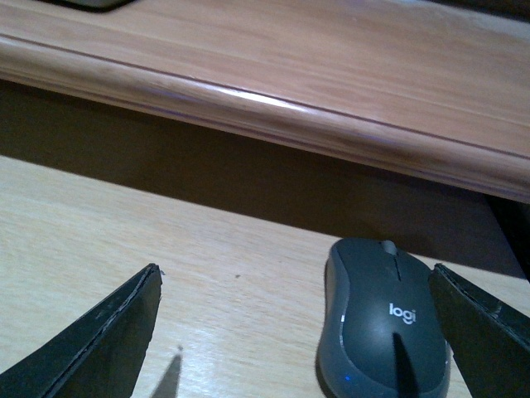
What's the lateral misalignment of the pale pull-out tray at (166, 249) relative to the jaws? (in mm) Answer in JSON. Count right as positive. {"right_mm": -65}
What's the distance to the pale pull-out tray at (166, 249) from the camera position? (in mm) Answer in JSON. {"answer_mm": 190}
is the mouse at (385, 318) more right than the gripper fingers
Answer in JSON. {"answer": true}
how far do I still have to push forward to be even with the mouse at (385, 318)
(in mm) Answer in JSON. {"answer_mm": 22}
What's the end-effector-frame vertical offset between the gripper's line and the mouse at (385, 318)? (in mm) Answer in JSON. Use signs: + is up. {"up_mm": -44}
